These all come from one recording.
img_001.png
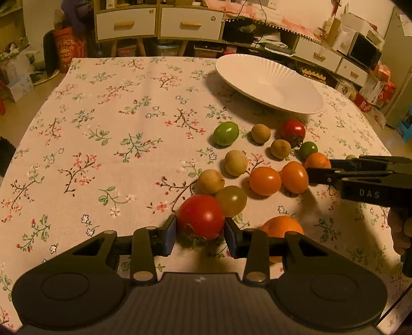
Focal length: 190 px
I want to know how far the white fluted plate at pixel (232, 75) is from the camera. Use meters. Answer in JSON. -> {"value_m": 0.314}
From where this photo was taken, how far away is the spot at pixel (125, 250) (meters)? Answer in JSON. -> {"value_m": 0.090}
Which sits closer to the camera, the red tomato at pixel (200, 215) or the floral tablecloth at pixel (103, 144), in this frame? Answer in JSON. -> {"value": "red tomato"}
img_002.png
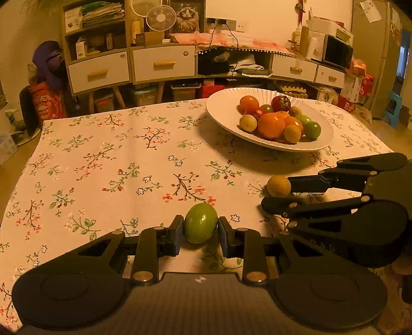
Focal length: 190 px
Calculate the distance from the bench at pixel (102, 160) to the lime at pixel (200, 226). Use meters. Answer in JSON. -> {"value_m": 0.174}
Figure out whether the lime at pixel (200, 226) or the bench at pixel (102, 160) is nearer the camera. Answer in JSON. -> {"value": "lime"}
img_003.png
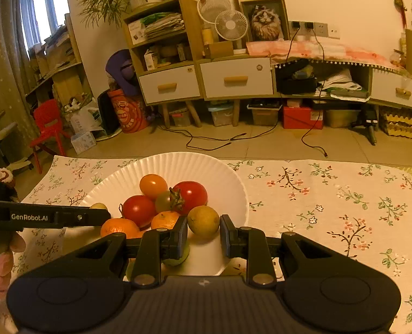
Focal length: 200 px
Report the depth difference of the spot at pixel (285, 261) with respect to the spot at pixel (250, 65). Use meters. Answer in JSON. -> {"value_m": -0.817}
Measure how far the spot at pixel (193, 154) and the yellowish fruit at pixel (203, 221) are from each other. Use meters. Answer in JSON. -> {"value_m": 0.134}
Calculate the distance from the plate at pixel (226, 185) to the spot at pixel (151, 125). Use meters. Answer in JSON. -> {"value_m": 1.334}
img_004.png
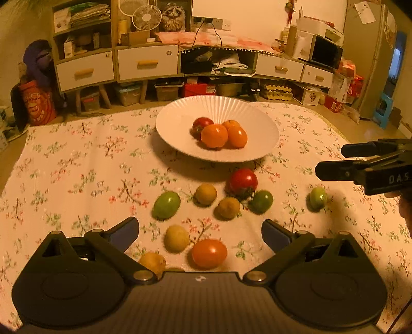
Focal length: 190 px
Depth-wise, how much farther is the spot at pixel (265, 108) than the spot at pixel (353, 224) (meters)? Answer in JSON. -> {"value_m": 0.238}
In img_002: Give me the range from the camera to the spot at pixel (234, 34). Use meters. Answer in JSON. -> {"value_m": 1.032}
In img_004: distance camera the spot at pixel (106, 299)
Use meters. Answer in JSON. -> {"value_m": 0.043}
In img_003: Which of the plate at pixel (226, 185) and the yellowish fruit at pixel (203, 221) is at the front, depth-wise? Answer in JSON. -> {"value": "yellowish fruit"}
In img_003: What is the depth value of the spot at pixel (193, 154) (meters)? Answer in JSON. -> {"value_m": 0.262}
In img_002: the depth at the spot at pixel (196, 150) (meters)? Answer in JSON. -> {"value_m": 0.253}
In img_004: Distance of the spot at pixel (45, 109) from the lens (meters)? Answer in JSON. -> {"value_m": 0.935}
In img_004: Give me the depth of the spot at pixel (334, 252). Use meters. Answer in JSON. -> {"value_m": 0.061}
